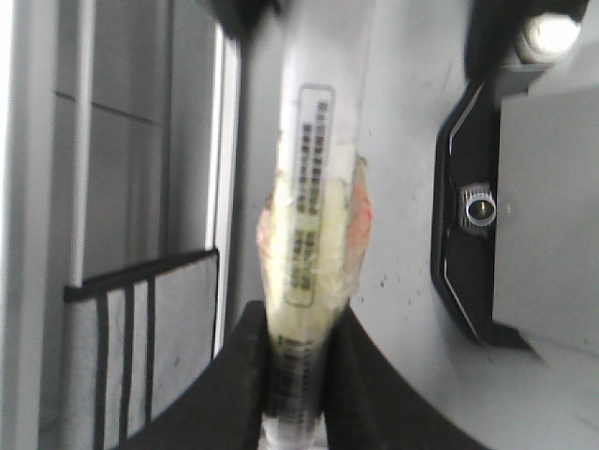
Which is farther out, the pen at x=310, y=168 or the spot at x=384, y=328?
The spot at x=384, y=328.
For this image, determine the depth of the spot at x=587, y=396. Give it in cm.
About 93.7 cm.
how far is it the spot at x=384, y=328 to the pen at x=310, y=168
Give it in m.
About 0.968 m.
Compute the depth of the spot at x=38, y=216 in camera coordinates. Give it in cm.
About 27.0 cm.
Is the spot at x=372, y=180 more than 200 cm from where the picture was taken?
No.
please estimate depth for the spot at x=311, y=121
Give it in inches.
About 3.2 in.
